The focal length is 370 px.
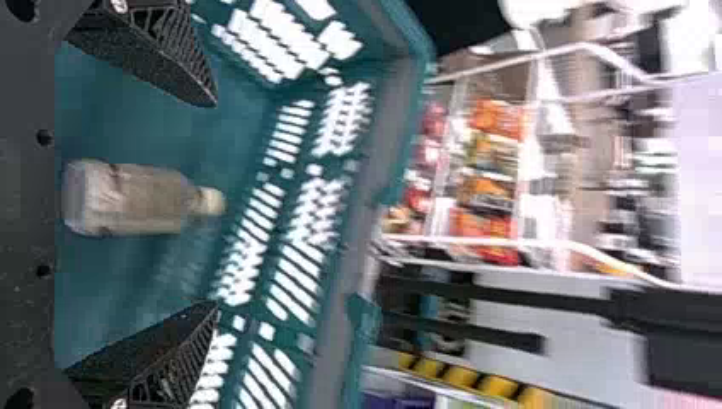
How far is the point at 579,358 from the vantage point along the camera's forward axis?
1.633 metres

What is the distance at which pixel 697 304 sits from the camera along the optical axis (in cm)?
91.3

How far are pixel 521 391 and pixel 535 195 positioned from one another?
3.519 feet

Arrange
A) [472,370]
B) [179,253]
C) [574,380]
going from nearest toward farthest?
[179,253] → [574,380] → [472,370]

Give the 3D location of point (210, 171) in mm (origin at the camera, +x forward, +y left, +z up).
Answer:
(447, 189, 38)

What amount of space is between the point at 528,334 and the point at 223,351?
1259mm

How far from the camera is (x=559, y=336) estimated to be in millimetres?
1716

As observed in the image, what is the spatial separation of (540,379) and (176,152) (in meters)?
1.853

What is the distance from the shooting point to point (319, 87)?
0.459m

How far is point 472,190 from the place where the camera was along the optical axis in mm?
1349

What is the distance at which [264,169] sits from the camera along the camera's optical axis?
465 millimetres

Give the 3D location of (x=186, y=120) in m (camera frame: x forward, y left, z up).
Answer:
(0.427, 0.209, 0.096)

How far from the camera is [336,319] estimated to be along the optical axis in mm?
301

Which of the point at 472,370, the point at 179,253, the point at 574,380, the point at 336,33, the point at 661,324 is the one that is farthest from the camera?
the point at 472,370

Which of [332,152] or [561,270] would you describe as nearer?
[332,152]

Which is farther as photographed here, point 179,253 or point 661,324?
point 661,324

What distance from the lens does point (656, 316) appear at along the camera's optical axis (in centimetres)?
93.5

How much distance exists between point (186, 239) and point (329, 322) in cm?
22.3

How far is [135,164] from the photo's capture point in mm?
383

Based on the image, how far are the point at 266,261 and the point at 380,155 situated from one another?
0.538ft

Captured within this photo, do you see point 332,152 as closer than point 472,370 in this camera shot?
Yes

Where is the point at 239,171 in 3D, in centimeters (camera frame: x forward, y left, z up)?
(47.7, 16.4, 4.1)

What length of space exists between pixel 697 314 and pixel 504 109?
0.888 metres
